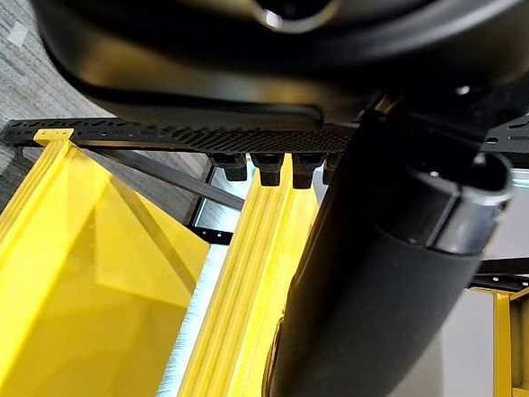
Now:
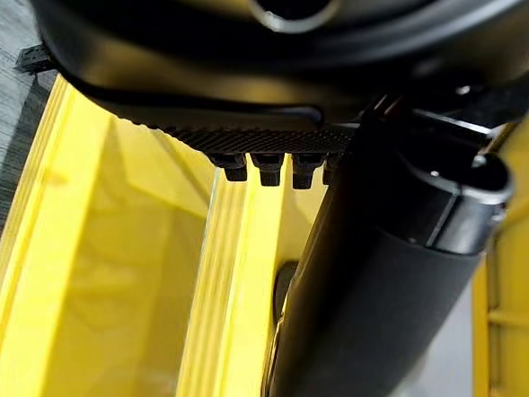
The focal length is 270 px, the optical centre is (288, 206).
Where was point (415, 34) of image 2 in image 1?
on the gripper
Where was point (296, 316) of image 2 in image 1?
on the gripper
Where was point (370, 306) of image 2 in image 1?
on the gripper
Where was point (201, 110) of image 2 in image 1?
on the gripper
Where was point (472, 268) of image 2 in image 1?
on the gripper
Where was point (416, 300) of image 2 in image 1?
on the gripper
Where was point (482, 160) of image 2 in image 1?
on the gripper
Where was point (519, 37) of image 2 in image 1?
on the gripper
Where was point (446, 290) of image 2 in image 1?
on the gripper
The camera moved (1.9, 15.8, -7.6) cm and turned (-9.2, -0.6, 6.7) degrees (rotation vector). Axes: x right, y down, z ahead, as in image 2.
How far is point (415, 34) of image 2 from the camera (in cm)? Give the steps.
In image 1: it moves with the camera, so can't triangulate
Depth by eye ~ 4.7 cm
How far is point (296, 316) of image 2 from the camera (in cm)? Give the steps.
In image 1: it moves with the camera, so can't triangulate
Depth by eye ~ 7.3 cm
